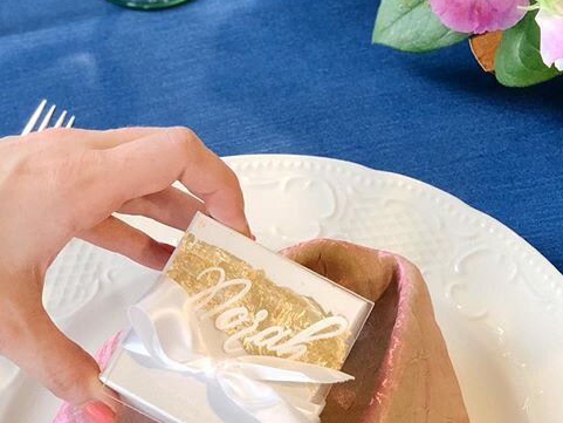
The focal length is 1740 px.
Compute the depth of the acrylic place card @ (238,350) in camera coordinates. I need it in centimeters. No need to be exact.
About 62 cm.
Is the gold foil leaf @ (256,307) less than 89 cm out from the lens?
Yep.
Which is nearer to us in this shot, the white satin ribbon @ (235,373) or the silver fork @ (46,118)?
The white satin ribbon.
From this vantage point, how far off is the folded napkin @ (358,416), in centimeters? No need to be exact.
About 65 cm.
